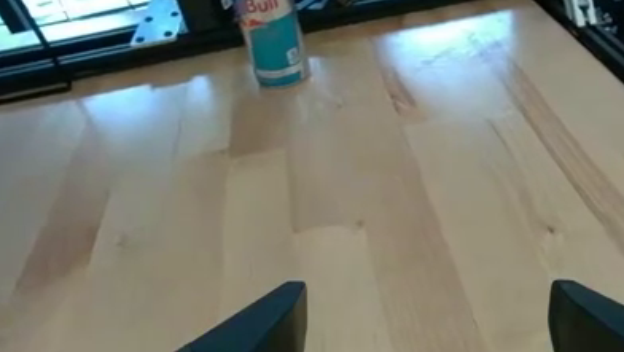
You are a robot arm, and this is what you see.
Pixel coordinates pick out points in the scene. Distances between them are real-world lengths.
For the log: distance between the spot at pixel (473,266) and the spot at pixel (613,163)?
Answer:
Approx. 13.4 centimetres.
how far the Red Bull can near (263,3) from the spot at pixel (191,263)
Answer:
Approx. 22.9 centimetres.
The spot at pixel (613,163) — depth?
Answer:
Approx. 33.1 centimetres.
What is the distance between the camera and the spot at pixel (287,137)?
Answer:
Approx. 43.0 centimetres.
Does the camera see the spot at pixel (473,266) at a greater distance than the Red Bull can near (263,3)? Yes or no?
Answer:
No.
